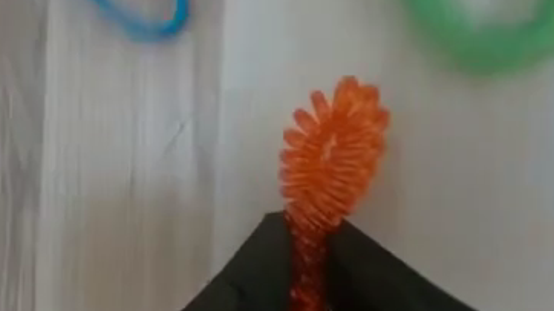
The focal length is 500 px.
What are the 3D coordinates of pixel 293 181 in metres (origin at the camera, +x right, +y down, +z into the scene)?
(0.003, 0.005, 0.106)

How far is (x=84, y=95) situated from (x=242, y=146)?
0.131 feet

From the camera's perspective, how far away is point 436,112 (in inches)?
4.55

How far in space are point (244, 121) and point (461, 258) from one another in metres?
0.06

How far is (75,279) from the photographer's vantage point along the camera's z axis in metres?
0.12

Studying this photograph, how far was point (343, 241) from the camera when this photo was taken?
0.296 ft

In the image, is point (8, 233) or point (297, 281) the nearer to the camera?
point (297, 281)

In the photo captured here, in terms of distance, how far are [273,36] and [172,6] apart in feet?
0.08

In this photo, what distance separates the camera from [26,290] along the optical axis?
119 mm

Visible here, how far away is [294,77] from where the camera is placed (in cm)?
11.6

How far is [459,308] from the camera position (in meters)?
0.07

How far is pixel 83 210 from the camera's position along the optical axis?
0.12m

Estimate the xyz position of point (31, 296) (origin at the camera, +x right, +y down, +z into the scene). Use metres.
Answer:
(-0.060, 0.034, 0.119)

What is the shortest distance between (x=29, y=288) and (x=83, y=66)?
0.06 metres

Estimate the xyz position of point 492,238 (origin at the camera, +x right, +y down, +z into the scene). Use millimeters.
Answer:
(50, 19, 116)

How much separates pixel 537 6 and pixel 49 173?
0.12 metres

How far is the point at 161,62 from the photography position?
116 mm

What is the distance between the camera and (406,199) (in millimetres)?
116
